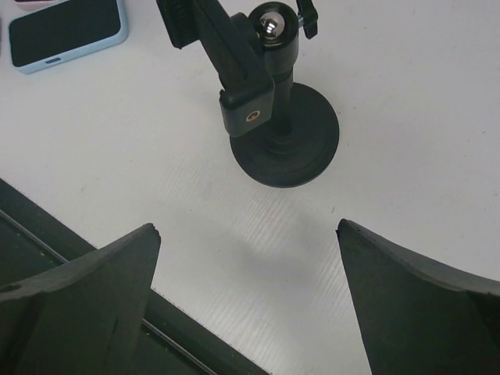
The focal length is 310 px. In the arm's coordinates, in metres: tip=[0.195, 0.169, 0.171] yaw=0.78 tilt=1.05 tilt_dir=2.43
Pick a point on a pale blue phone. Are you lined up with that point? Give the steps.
Pale blue phone: pixel (63, 31)
Spot straight below the gripper: (271, 235)
Error right in the picture ≈ -0.250 m
Error up in the picture ≈ 0.248 m
Picture right, in the arm's axes = (cos(yaw), sin(yaw)) = (cos(0.78), sin(0.78)) = (0.711, 0.703)
Picture up, in the arm's axes = (-sin(yaw), cos(yaw)) = (-0.703, 0.711)
Move = error right · picture right + error up · picture up = -0.250 · (0.711, 0.703) + 0.248 · (-0.703, 0.711) = (-0.352, 0.001) m
Goal = tip + move = (0.195, 0.169) + (-0.352, 0.001) = (-0.157, 0.170) m
Distance to move = √((-0.352)² + 0.001²) = 0.352 m
Lined up (within 0.02 m)? 0.352 ≥ 0.02, so no
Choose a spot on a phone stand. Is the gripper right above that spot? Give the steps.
Phone stand: pixel (282, 125)
Spot straight below the gripper: (271, 235)
Error right in the picture ≈ 0.015 m
Error up in the picture ≈ 0.098 m
Picture right, in the arm's axes = (cos(yaw), sin(yaw)) = (cos(0.78), sin(0.78)) = (0.711, 0.703)
Picture up, in the arm's axes = (-sin(yaw), cos(yaw)) = (-0.703, 0.711)
Move = error right · picture right + error up · picture up = 0.015 · (0.711, 0.703) + 0.098 · (-0.703, 0.711) = (-0.058, 0.080) m
Goal = tip + move = (0.195, 0.169) + (-0.058, 0.080) = (0.137, 0.249) m
Distance to move = √((-0.058)² + 0.080²) = 0.099 m
Lined up (within 0.02 m)? 0.099 ≥ 0.02, so no
